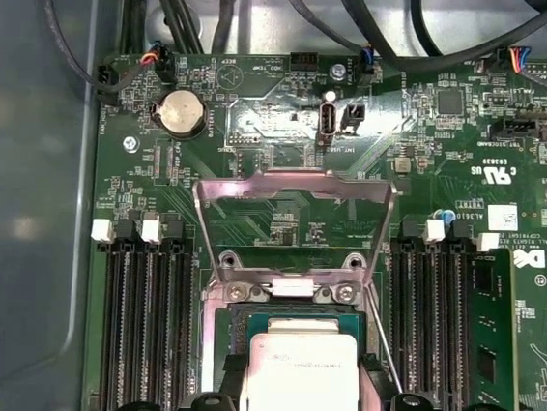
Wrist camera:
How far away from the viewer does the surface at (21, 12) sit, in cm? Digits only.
13.1
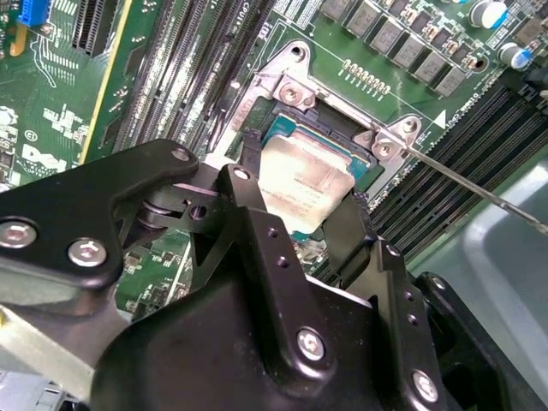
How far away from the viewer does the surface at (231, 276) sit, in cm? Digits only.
7.7
